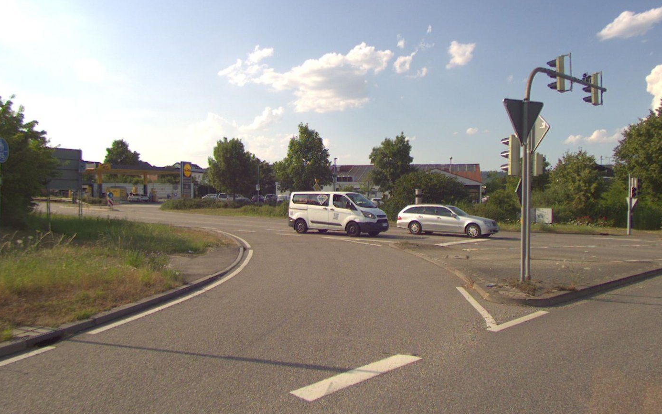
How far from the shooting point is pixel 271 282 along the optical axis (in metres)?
9.10

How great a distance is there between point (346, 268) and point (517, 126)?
4.76 metres

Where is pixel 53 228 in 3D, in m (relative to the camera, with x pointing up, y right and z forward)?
(-0.94, -12.71, 20.86)

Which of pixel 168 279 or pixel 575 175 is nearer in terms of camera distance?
pixel 168 279

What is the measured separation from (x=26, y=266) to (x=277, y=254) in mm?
7458

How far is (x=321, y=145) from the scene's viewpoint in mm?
55155

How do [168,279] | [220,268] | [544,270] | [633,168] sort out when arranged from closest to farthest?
1. [168,279]
2. [544,270]
3. [220,268]
4. [633,168]

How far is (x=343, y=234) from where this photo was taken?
2084 centimetres

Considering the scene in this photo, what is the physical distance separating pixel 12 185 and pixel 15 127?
7.70 feet

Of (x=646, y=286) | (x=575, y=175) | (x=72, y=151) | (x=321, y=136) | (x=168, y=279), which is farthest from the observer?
(x=321, y=136)

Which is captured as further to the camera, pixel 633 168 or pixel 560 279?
pixel 633 168

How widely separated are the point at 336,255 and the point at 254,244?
4.31m

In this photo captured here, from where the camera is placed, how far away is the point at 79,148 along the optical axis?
29.5 metres

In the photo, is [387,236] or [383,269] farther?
[387,236]

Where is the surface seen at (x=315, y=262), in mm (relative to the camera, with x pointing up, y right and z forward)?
(-1359, -413, 12086)

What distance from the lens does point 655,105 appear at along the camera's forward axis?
102 feet

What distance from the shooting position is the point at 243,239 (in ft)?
60.1

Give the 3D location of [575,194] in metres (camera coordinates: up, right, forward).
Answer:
(0.90, 18.98, 38.45)

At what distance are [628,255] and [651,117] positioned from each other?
2101cm

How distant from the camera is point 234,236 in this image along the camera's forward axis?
18996 millimetres

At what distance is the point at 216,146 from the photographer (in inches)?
2196

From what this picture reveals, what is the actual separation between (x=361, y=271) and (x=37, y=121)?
16.3 metres

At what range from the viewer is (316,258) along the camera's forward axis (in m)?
12.7
